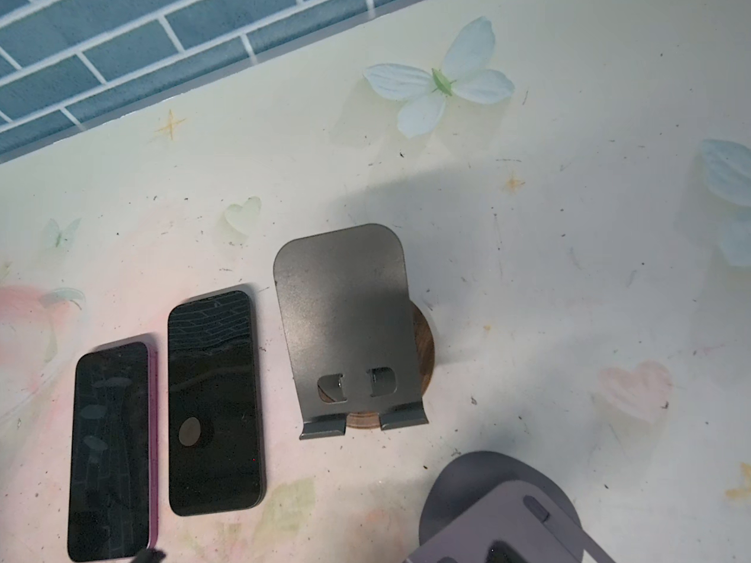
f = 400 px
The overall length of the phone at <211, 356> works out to 15 cm.
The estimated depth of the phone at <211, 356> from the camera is 30 cm.
